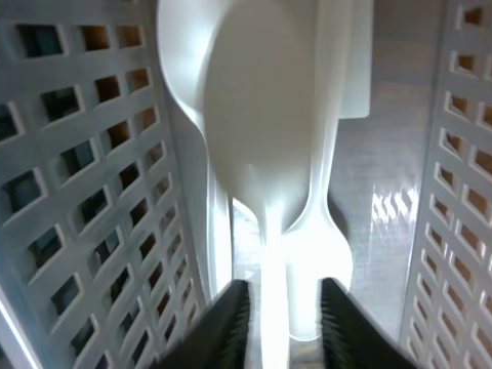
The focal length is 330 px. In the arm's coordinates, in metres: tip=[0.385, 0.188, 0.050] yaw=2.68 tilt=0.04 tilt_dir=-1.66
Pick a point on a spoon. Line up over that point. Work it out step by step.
Spoon: pixel (319, 256)
Going straight down, the gripper lands at: (281, 216)
Gap right in the image ≈ 0.018 m
Gap up in the image ≈ -0.022 m
Image right, in the arm's axes = (cos(yaw), sin(yaw)) = (cos(2.68), sin(2.68)) = (-0.895, 0.445)
Image up, in the arm's axes = (-sin(yaw), cos(yaw)) = (-0.445, -0.895)
Move = gap right * image right + gap up * image up = 0.018 * (-0.895, 0.445) + (-0.022) * (-0.445, -0.895) = (-0.006, 0.028) m
New position = tip + move = (0.385, 0.188) + (-0.006, 0.028) = (0.379, 0.216) m
Distance to move = sqrt((-0.006)^2 + 0.028^2) = 0.029 m
Lined up before moving (within 0.02 m)? 0.029 >= 0.02, so no
